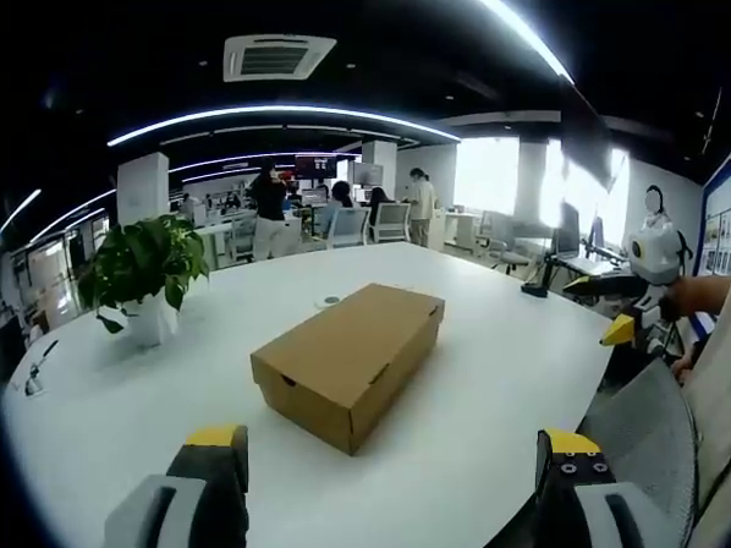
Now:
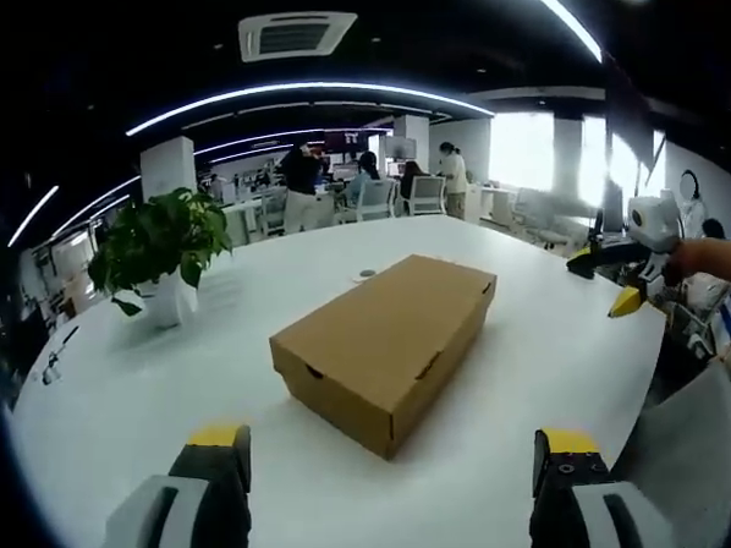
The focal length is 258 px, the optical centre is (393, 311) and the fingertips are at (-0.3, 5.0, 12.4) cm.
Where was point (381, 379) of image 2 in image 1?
[342, 384]
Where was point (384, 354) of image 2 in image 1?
[344, 365]
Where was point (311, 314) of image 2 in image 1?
[285, 335]
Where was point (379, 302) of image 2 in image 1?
[342, 325]
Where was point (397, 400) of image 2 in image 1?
[355, 400]
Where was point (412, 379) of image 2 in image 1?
[366, 384]
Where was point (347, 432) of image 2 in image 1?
[315, 432]
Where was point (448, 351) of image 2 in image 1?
[397, 363]
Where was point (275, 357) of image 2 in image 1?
[255, 371]
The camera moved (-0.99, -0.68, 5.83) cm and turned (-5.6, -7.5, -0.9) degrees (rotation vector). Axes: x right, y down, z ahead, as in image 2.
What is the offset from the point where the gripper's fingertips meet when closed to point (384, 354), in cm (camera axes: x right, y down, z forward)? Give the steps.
In image 1: (344, 365)
Lens distortion: too large to triangulate
Depth ≈ 23.1 cm
Right of the camera = (x - centre x) · depth / focal length = (384 - 393) · 23.1 / 258 = -0.8 cm
Down from the camera = (y - centre y) · depth / focal length = (354 - 311) · 23.1 / 258 = 3.9 cm
Offset = (right, down, depth) - fingertips = (-0.8, 3.9, 23.1) - (-0.3, 5.0, 12.4) = (-0.5, -1.1, 10.7) cm
Between the fingers? no
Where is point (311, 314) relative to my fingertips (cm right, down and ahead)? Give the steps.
In image 1: (285, 335)
Lens distortion: too large to triangulate
Depth ≈ 28.5 cm
Right of the camera ≈ -9.4 cm
Down from the camera ≈ 0.4 cm
Offset = (right, down, depth) - fingertips = (-9.4, 0.4, 28.5) - (-0.3, 5.0, 12.4) = (-9.1, -4.6, 16.1) cm
Between the fingers? no
